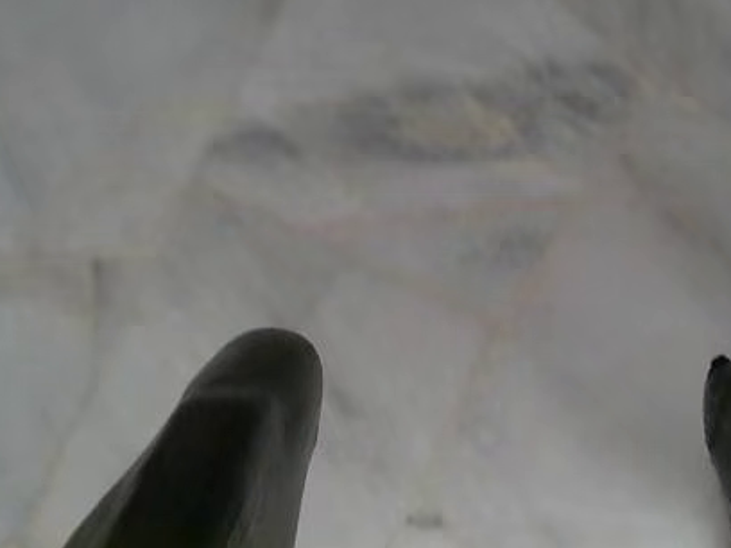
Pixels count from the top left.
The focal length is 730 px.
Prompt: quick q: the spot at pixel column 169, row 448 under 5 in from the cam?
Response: yep

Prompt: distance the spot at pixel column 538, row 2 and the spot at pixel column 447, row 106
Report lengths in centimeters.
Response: around 13.2 cm

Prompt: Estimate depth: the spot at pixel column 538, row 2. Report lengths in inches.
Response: around 27.1 in

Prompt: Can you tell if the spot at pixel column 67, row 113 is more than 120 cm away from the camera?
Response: nope

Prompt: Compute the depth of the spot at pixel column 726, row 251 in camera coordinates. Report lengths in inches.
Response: around 24.7 in

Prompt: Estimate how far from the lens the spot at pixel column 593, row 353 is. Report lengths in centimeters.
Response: around 63.8 cm

